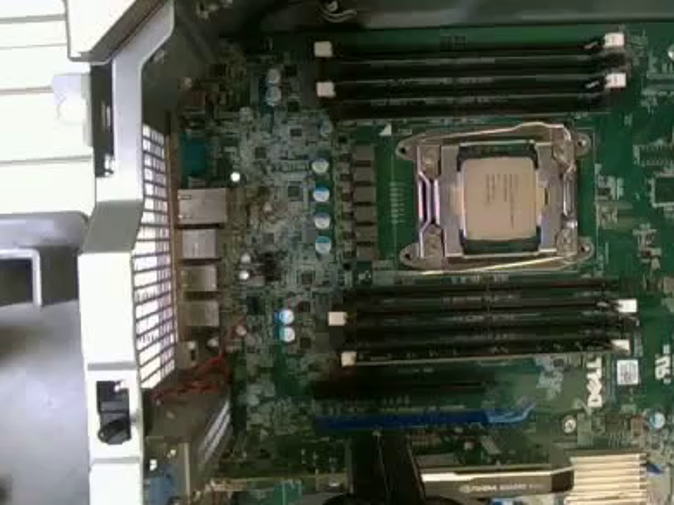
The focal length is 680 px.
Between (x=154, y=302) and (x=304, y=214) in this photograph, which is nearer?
(x=154, y=302)

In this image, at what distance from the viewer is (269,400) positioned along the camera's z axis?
1.184 ft

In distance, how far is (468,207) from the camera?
13.85 inches

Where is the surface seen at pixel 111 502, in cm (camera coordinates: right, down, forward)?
(-7.0, 7.7, 20.8)

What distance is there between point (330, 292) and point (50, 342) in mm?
157

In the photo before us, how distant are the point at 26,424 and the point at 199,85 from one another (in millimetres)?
209

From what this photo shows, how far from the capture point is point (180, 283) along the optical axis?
329mm

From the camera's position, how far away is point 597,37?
1.152 ft

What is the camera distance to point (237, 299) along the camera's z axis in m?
0.357

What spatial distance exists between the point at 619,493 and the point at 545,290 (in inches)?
4.49

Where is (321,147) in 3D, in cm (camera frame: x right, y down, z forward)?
(-0.8, -5.5, 35.7)

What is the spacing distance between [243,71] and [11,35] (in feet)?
0.449

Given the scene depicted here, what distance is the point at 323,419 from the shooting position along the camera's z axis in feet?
1.181

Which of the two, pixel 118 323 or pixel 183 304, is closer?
pixel 118 323

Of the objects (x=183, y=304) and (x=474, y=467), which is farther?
(x=183, y=304)

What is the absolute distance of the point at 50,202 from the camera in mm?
375

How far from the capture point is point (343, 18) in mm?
341
